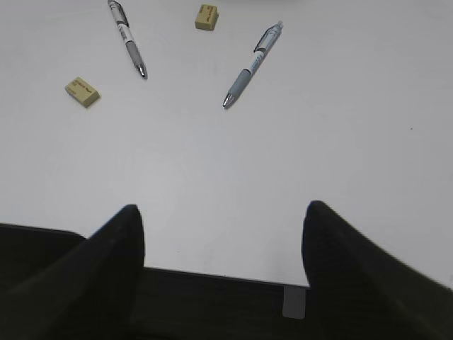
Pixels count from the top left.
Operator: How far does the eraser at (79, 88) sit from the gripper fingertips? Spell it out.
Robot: Thirteen inches
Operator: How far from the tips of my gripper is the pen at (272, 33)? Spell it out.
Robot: Fourteen inches
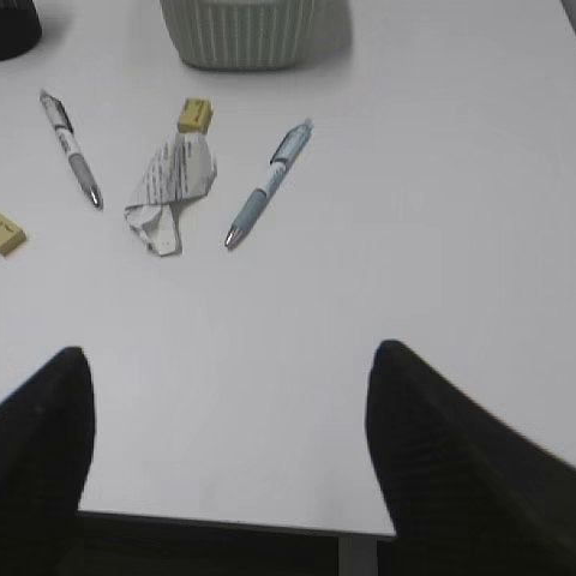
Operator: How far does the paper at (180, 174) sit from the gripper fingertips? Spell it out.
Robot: Twelve inches
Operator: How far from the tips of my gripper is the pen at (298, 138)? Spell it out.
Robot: Fourteen inches
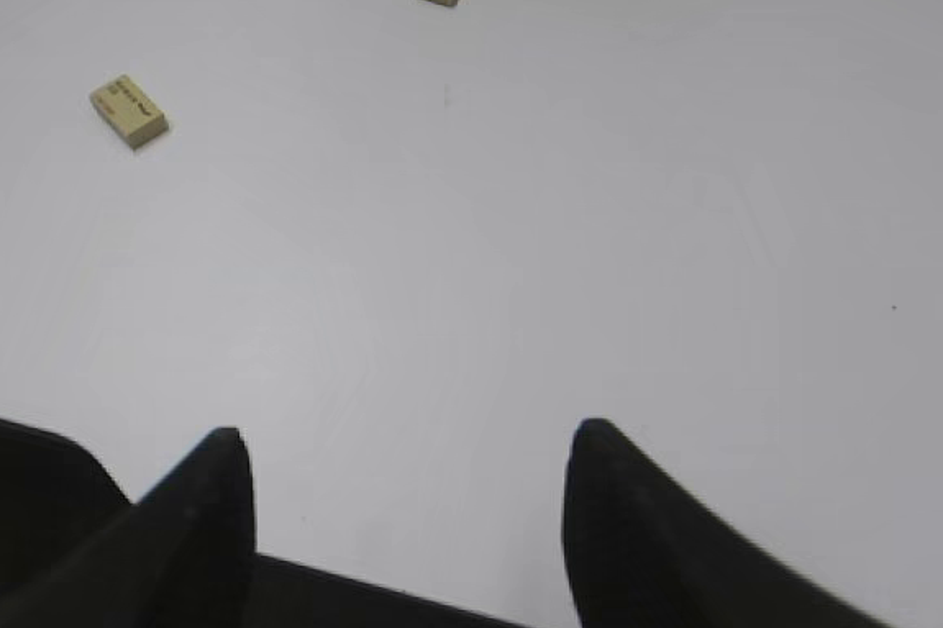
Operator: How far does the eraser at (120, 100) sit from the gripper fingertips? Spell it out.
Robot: Thirteen inches
